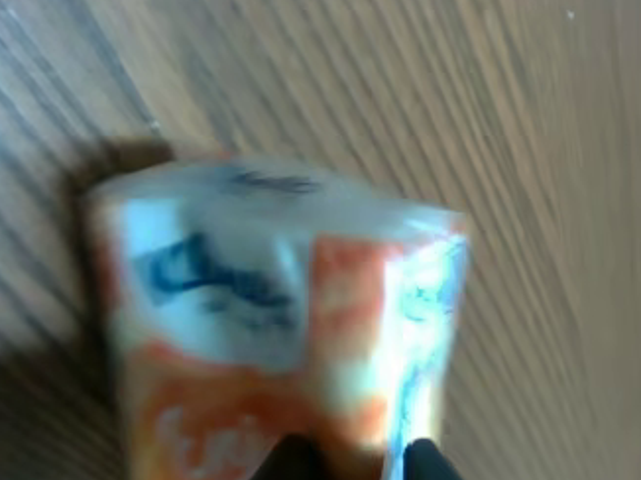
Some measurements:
> Give the lateral move that would center the gripper on the Pantree snack pouch located at x=282, y=274.
Left 1.1 cm.
> In the wrist-mounted camera's picture, how far above or below the tool's aim does the Pantree snack pouch located at x=282, y=274 appear?
Up 3.0 cm.
> What's the depth of the Pantree snack pouch located at x=282, y=274 in this frame?
8.8 cm.
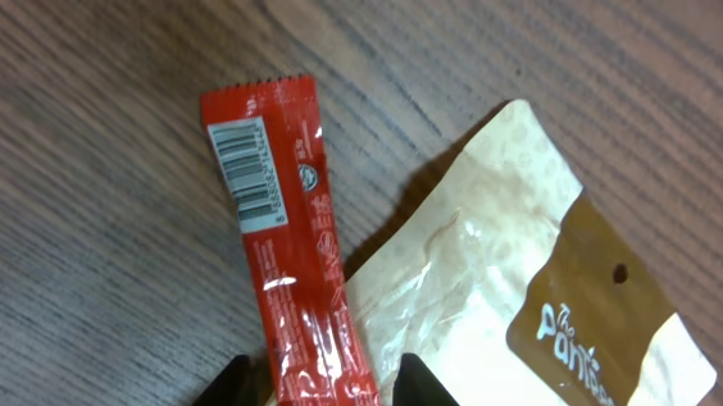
> Give the lateral move that would center the gripper on the white barcode label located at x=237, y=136.
Left 2.2 cm.
> In the wrist-mounted camera's picture, how far above or below the tool's aim does the red packet appear?
Up 5.0 cm.
> What's the depth of the red packet in this frame?
11.3 cm.
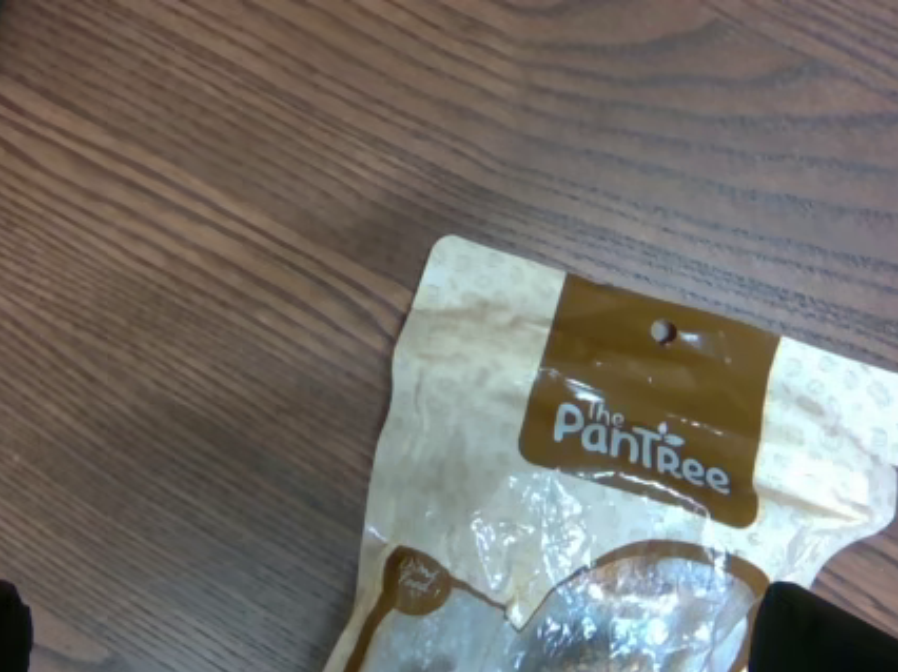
> Give the lateral move that would center the gripper on the Pantree snack bag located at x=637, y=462.
Right 7.5 cm.
> What's the depth of the Pantree snack bag in this frame?
19.6 cm.
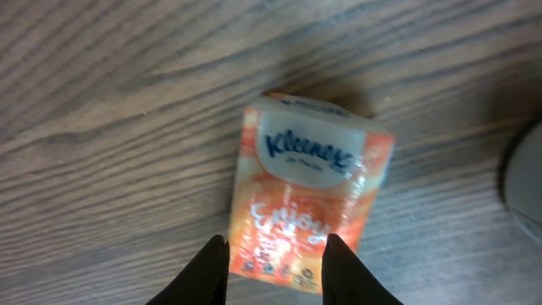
> Give the lateral move that would center the gripper on the orange Kleenex pack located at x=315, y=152.
Right 1.5 cm.
> What's the depth of the orange Kleenex pack in this frame?
8.9 cm.
